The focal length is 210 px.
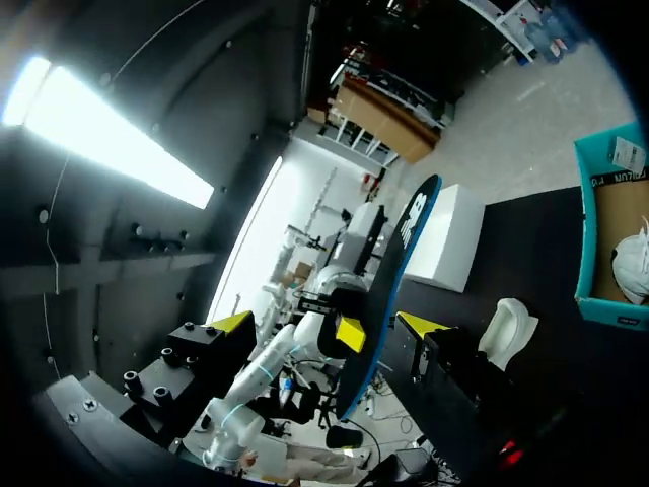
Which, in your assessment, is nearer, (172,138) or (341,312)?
(341,312)

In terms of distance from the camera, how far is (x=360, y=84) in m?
2.637

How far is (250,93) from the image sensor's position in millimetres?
3275

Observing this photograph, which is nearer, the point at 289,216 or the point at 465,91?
the point at 465,91

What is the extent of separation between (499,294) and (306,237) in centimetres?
155.8

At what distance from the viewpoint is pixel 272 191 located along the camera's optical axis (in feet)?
16.076

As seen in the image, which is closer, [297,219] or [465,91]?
[465,91]

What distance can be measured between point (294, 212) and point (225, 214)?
1.700m

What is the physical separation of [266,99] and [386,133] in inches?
111.54

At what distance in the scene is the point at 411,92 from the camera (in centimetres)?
263.5

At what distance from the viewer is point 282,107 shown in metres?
4.282

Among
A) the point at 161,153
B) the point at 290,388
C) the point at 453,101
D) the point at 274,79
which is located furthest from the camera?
the point at 274,79

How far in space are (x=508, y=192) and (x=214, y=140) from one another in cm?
420.6

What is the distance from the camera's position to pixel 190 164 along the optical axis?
2838 mm

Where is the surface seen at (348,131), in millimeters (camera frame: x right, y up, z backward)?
(536, 2632, -4757)

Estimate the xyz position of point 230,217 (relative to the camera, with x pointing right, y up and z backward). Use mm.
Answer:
(-2293, 523, -4787)

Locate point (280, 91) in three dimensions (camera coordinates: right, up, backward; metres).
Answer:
(-0.976, 3.138, -3.717)

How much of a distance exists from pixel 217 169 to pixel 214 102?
155.8 cm

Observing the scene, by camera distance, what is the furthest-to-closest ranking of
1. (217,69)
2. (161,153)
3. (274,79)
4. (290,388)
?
1. (274,79)
2. (217,69)
3. (290,388)
4. (161,153)

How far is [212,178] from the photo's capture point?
12.443 feet

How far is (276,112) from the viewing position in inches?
176.07

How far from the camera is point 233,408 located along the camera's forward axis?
1.502 ft

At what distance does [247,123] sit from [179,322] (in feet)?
17.555
